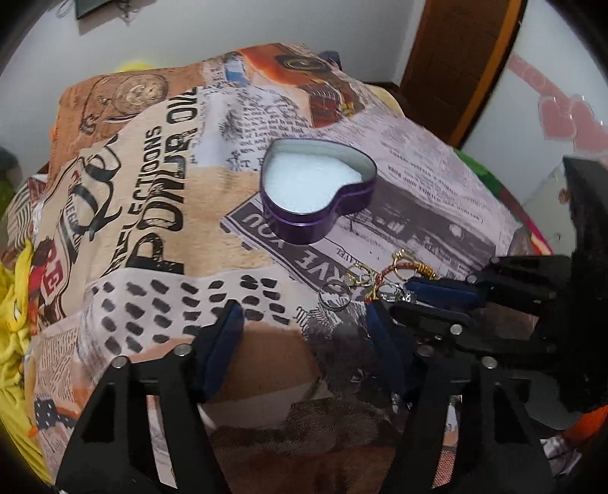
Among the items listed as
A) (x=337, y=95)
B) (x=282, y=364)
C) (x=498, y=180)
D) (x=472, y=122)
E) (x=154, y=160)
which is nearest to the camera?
(x=282, y=364)

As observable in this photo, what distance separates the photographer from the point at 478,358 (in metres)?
0.08

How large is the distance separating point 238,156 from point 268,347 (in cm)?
18.9

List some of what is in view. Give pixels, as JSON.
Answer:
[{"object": "silver ring", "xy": [334, 298]}, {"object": "bangle", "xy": [403, 265]}]

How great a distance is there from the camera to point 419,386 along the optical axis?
0.06 meters

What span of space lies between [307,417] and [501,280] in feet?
0.46

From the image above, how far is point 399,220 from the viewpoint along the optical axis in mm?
192

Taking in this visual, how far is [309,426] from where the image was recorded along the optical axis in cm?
8.5

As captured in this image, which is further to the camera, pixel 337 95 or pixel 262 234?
pixel 337 95

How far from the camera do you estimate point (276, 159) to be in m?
0.20

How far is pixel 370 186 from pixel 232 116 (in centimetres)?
18.0

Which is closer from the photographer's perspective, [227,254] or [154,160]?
[227,254]

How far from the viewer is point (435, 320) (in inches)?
4.63

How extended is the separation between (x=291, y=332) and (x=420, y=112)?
221.0 centimetres

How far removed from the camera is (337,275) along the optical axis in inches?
6.48

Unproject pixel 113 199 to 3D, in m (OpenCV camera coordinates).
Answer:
(-0.187, -0.045, 0.169)

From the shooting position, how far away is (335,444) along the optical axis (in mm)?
84

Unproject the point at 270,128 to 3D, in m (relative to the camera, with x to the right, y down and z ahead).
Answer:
(-0.040, -0.136, 0.248)
